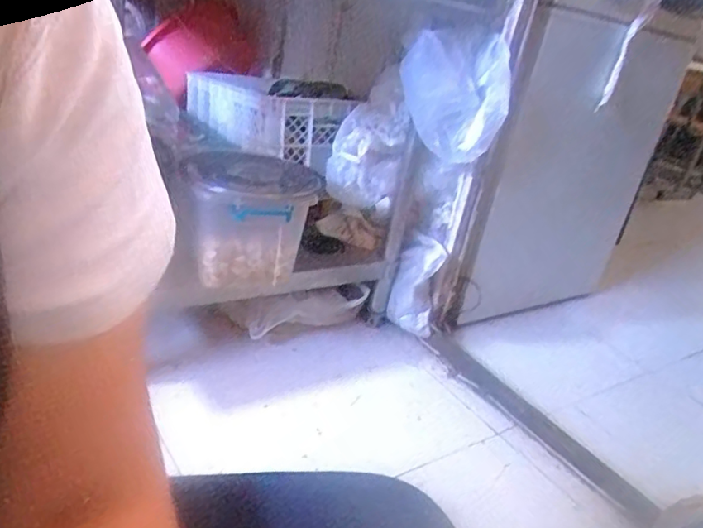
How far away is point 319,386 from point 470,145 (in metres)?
0.676

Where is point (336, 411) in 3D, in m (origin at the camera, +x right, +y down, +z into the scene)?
(-0.036, 0.348, 1.377)

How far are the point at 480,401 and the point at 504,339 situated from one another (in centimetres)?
31.4

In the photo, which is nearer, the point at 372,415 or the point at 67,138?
the point at 67,138

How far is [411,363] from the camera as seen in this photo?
1432mm

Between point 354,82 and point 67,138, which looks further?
point 354,82

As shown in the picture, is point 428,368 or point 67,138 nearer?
point 67,138

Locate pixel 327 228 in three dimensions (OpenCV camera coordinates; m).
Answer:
(-0.064, -0.095, 1.538)

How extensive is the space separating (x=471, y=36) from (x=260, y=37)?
940 mm

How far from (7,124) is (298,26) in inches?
78.38

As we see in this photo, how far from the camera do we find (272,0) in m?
2.077

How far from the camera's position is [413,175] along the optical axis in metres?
1.455

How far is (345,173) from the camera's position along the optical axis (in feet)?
4.901

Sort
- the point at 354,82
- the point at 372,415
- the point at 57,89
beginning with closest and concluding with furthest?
the point at 57,89 → the point at 372,415 → the point at 354,82

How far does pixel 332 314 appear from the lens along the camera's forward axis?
1.522 metres

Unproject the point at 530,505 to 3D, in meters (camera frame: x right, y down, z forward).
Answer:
(0.332, 0.447, 1.082)

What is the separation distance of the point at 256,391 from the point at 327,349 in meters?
0.202

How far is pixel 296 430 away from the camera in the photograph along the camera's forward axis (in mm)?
1372

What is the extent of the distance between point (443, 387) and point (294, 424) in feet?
1.180

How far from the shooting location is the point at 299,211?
3.878ft

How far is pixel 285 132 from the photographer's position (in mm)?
1491

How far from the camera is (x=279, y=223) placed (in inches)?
45.14

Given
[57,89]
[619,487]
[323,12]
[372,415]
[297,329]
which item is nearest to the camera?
[57,89]
